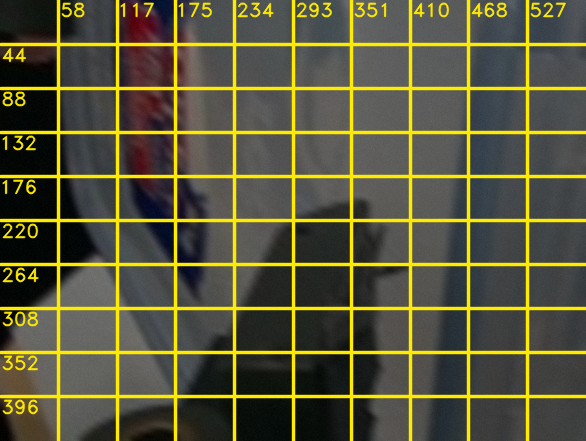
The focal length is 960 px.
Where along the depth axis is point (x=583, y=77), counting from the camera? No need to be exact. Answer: Depth: 8 cm.
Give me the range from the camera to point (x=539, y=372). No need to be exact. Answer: Roughly 10 cm from the viewpoint.
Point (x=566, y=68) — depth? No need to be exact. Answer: About 8 cm from the camera.
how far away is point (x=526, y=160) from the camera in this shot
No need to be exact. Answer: Looks like 9 cm.
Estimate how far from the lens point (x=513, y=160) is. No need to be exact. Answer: It's 9 cm away.
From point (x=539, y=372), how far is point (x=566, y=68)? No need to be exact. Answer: Estimated: 3 cm.
